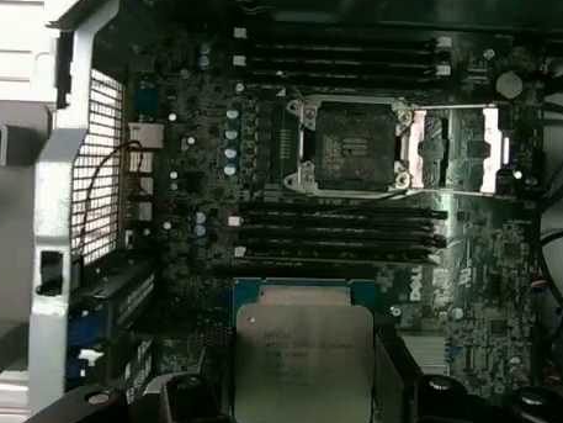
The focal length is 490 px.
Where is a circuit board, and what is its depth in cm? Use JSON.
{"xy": [258, 185], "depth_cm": 36.4}
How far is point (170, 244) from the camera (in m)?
0.36
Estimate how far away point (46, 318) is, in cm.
21.2
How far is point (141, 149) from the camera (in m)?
0.34
